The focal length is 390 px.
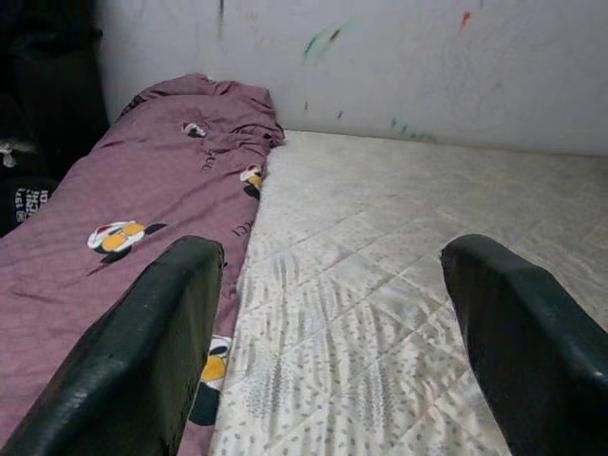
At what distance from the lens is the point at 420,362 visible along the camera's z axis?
54.3cm

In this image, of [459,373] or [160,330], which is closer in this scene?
[160,330]

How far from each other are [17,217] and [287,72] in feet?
2.76

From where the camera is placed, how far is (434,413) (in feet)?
1.58

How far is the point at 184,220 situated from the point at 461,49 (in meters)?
0.95

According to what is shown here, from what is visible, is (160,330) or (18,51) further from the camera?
(18,51)

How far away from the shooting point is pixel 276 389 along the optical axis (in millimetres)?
491

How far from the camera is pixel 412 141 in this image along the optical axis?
1.28 m

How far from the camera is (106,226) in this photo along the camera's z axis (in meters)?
0.71

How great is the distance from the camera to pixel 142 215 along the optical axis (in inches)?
29.54

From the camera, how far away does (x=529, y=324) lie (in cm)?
6.8

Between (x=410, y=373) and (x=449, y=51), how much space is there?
3.253 feet

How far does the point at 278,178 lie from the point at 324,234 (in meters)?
0.25

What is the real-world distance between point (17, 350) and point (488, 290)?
58.7 cm

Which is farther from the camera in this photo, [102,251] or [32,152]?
[32,152]

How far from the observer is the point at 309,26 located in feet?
3.66

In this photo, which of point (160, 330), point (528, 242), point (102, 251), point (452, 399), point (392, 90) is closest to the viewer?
point (160, 330)

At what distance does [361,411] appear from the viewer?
47.6 cm

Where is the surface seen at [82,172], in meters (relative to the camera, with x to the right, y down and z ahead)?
(-0.498, -0.118, 0.861)

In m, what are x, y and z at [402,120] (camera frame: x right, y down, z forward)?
(0.318, -0.342, 1.254)

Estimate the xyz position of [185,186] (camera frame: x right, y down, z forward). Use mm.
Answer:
(-259, -84, 839)

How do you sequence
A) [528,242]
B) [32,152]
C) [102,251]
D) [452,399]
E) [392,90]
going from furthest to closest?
1. [392,90]
2. [32,152]
3. [528,242]
4. [102,251]
5. [452,399]

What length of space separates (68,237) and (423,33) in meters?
1.05
